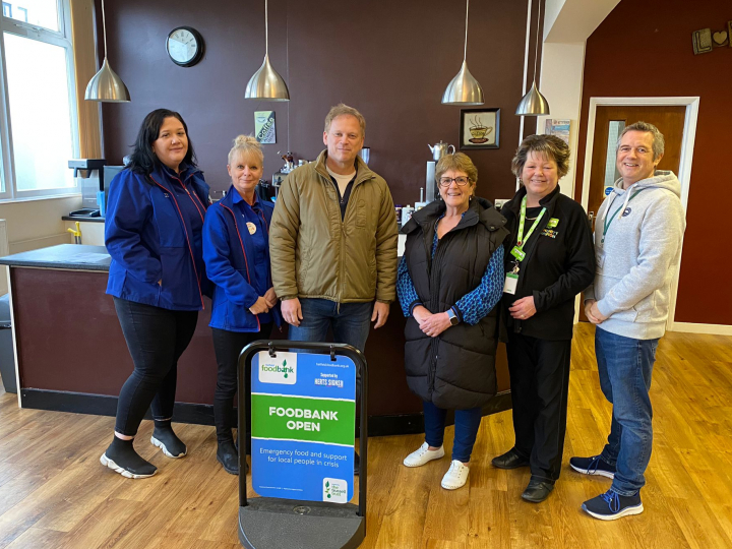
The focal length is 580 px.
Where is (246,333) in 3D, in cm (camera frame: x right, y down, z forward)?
(-54, 27, 262)

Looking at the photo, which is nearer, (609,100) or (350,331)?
(350,331)

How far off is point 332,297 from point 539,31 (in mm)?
4062

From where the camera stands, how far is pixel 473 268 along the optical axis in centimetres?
236

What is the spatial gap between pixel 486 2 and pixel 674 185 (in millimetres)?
3846

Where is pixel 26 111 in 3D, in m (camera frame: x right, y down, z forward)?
(-3.16, -1.52, 5.34)

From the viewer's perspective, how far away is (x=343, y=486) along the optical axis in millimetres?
2187

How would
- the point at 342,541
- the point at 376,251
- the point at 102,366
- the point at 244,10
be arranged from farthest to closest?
1. the point at 244,10
2. the point at 102,366
3. the point at 376,251
4. the point at 342,541

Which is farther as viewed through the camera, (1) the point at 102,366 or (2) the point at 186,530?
(1) the point at 102,366

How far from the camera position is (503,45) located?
17.8ft

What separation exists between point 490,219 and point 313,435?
110 cm

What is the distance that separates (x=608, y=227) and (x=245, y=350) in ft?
5.02

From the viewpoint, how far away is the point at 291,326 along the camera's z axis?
263cm

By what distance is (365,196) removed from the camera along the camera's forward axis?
2.41 m

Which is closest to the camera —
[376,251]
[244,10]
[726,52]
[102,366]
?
[376,251]

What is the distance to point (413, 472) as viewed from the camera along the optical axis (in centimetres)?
276

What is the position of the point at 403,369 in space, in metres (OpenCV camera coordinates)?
(0.20, 0.50, 3.06)

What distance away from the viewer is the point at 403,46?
5602 mm

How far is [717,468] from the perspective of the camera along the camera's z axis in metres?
2.89

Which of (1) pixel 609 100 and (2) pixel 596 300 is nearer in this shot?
(2) pixel 596 300

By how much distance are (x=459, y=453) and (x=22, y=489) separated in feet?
6.39

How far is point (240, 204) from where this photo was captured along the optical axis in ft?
8.29

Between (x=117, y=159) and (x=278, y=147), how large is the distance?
1880 millimetres
